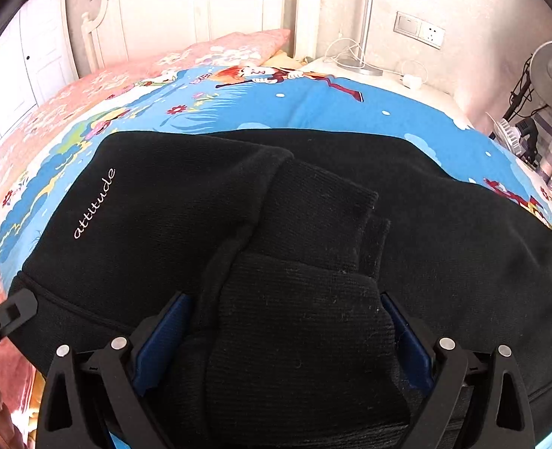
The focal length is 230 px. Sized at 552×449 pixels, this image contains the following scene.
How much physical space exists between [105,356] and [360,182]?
16.9 centimetres

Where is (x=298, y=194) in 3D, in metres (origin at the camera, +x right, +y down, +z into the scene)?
(0.012, -0.016, 0.123)

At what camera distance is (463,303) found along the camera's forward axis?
105 mm

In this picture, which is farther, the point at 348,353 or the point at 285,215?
the point at 285,215

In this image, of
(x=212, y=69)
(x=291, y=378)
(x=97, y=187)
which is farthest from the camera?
(x=212, y=69)

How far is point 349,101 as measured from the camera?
0.303 m

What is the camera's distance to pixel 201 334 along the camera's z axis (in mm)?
87

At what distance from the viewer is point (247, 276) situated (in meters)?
0.096

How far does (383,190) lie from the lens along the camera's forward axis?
14.7cm

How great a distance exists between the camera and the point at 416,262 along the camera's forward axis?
0.400 ft

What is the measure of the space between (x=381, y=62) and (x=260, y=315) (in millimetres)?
885

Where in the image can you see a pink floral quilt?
(78, 92)

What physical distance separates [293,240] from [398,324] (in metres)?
0.062

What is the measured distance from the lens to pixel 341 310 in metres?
0.085

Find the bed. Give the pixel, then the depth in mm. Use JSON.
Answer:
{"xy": [246, 107], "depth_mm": 280}

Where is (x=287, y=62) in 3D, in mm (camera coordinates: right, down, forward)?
(30, -505, 590)

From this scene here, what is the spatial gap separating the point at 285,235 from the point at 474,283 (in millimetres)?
134

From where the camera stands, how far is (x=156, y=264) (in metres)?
0.114

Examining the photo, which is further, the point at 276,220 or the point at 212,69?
the point at 212,69
